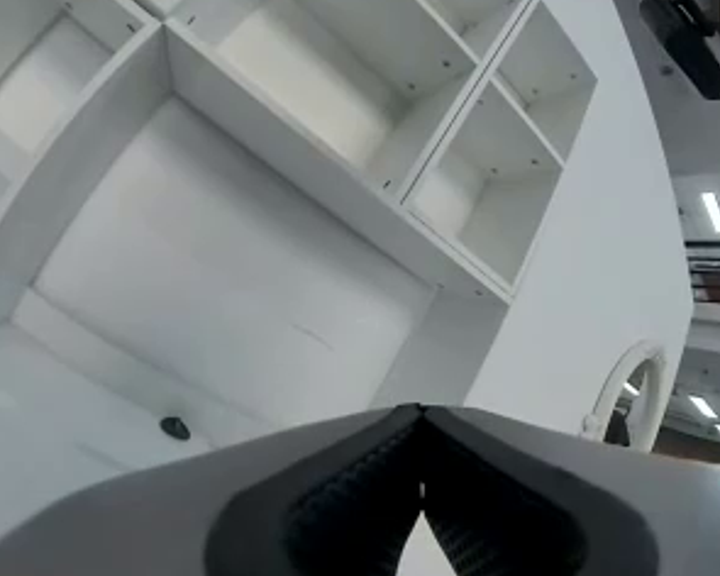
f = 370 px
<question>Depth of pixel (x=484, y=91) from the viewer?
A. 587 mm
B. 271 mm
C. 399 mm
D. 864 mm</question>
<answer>A</answer>
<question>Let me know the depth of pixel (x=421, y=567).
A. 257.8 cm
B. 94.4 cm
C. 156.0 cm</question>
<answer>B</answer>
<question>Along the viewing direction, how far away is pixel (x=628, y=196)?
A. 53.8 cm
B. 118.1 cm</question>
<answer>B</answer>
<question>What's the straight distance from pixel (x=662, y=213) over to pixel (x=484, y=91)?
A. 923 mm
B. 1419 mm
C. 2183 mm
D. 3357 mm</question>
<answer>B</answer>
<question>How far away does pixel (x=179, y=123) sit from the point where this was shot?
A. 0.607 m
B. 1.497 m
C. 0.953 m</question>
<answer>A</answer>
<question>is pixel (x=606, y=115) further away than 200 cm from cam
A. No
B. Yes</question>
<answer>A</answer>
